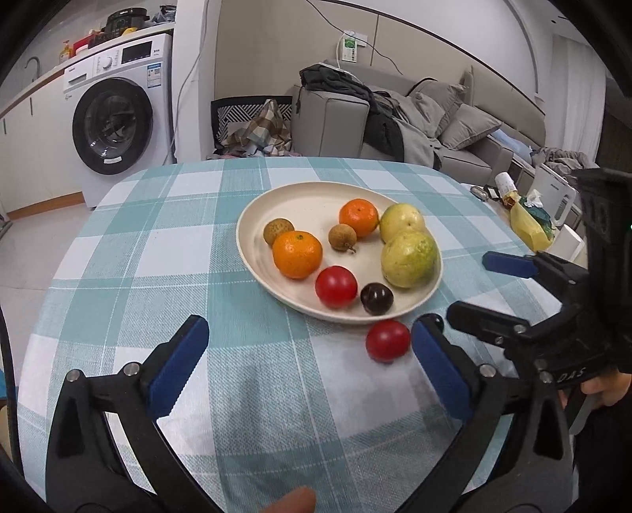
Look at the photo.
The distance from the camera to the point at (341, 281) comes out to 169 mm.
The estimated distance from the point at (306, 278) to the point at (407, 80) is 1758 mm.
The camera is separated from the point at (409, 187) by 389 mm.
Looking at the point at (407, 80) and the point at (306, 278), the camera sits closer to the point at (306, 278).
When the point at (162, 371) and the point at (406, 436) are compared by distance to the camera, the closer is the point at (162, 371).
The straight-line distance between the point at (162, 371) and the point at (341, 281) is 129 mm.
The photo places the point at (252, 355) at a depth of 150 mm.
A string stretched from the point at (252, 355) to the point at (406, 436) would measure 119 mm.
